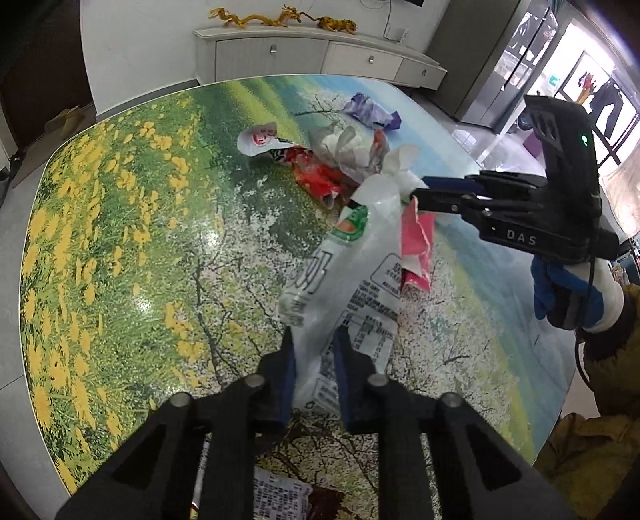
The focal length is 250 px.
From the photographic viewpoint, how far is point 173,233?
14.7cm

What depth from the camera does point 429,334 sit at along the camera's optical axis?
15.4 cm

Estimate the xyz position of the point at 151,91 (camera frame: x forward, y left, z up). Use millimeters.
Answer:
(820, 884, 959)

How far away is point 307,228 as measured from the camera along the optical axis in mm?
170

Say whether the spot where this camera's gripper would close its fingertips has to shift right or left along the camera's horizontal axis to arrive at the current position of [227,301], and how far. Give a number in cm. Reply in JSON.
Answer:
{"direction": "left", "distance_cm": 5.2}

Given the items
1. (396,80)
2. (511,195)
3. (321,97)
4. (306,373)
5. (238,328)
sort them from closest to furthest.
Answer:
1. (306,373)
2. (238,328)
3. (511,195)
4. (321,97)
5. (396,80)

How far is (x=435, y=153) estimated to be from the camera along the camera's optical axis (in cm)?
26.4

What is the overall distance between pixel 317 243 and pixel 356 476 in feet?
0.504

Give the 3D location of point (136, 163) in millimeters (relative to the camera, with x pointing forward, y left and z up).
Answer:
(165, 166, 98)

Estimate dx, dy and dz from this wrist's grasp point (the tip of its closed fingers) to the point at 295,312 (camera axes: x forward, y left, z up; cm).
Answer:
(-2.6, 0.9, 1.7)

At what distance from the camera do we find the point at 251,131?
171mm

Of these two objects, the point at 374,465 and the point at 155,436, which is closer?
the point at 155,436

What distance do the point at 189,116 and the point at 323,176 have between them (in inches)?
7.18

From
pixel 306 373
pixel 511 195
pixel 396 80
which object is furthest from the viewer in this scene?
pixel 396 80

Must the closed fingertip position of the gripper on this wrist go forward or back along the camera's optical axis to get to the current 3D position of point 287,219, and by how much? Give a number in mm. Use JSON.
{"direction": "forward", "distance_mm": 39}

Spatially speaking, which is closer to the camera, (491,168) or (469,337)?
(469,337)

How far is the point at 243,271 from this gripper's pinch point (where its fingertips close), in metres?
0.059

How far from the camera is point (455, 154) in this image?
0.281 meters

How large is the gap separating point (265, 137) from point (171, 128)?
0.117 m

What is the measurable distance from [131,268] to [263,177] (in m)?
0.120

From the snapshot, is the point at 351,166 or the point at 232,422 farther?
the point at 351,166

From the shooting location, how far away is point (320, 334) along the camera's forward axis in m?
0.108

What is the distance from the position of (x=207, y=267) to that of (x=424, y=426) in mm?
141

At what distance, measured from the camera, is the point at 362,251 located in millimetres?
108

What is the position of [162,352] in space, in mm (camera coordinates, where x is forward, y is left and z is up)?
(115, 88, -47)

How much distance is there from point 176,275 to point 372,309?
0.117 meters

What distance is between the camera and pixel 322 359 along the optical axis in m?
0.110
